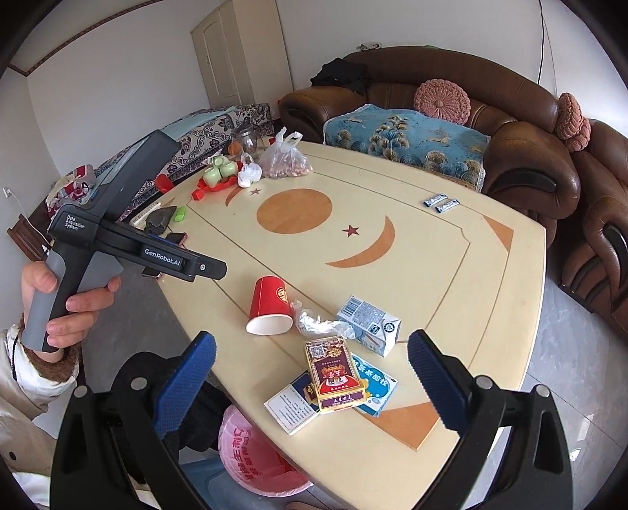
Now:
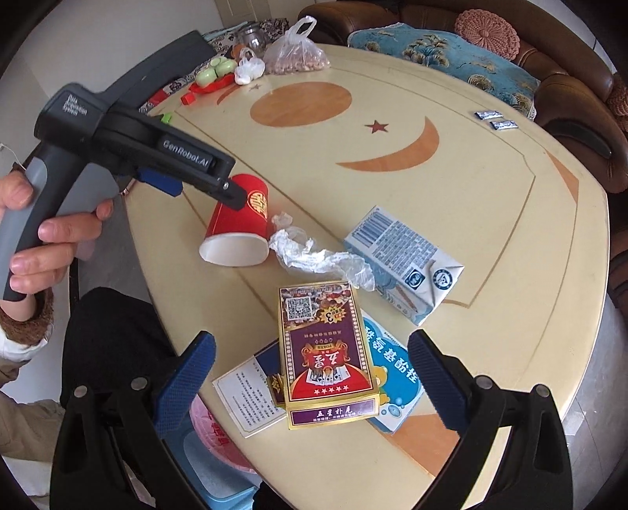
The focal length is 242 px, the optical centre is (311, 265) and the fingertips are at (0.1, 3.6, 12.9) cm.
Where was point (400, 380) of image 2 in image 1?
[376, 385]
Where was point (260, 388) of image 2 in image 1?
[296, 401]
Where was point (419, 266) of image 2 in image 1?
[376, 323]
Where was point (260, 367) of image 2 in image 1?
[295, 389]
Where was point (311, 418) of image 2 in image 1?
[331, 403]
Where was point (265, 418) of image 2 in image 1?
[301, 419]
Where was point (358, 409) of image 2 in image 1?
[354, 396]
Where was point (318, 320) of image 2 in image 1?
[328, 356]
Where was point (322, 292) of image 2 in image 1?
[328, 342]
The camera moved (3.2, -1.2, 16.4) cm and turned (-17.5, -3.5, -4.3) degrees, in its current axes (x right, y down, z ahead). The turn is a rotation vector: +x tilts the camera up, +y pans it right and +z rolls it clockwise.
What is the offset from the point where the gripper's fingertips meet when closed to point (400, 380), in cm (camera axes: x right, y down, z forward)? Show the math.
Same point in image 1: (376, 385)
Lens distortion: too large to triangulate
Depth by eye: about 16.1 cm
Right of the camera: about 6.9 cm
Down from the camera: about 8.8 cm
Offset = (right, down, depth) - fingertips = (6.9, 8.8, 16.1) - (0.1, 3.6, 12.9) = (6.8, 5.2, 3.2) cm
Would the fingertips close on that exact spot? no
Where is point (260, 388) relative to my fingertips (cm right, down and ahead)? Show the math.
Same point in image 1: (296, 401)
Lens distortion: too large to triangulate
Depth by eye: about 18.1 cm
Right of the camera: about -4.2 cm
Down from the camera: about 10.3 cm
Offset = (right, down, depth) - fingertips = (-4.2, 10.3, 18.1) - (0.1, 3.6, 12.9) = (-4.3, 6.7, 5.2) cm
Would the fingertips close on that exact spot? no
